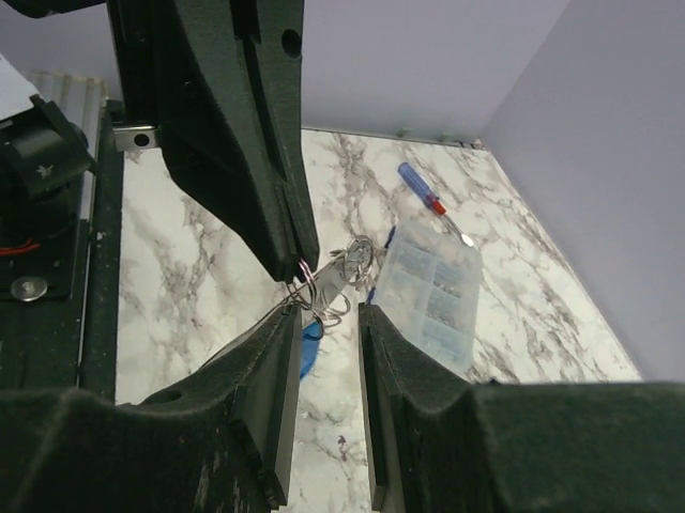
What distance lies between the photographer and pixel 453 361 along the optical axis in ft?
1.600

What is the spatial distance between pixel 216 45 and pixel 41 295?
1.307 ft

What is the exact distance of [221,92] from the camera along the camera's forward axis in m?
0.133

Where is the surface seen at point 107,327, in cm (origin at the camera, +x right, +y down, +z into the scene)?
(-24.5, 7.0, 42.8)

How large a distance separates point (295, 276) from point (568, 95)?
2.587 feet

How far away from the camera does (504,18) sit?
73.1 cm

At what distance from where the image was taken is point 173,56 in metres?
0.145

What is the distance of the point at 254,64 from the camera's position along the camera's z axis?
0.464 ft

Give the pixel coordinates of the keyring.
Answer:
(322, 304)

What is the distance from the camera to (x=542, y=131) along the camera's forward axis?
802 mm

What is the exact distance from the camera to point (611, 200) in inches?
26.98

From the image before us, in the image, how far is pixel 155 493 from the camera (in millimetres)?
46

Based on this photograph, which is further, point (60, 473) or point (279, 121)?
point (279, 121)

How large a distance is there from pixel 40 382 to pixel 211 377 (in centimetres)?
39.3

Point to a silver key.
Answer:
(344, 275)

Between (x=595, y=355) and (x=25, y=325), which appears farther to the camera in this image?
(x=595, y=355)

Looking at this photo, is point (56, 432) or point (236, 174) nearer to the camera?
point (56, 432)

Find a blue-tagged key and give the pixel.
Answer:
(309, 345)

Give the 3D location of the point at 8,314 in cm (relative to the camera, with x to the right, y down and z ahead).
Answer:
(-32.3, 5.3, 39.7)

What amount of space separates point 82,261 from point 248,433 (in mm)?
470
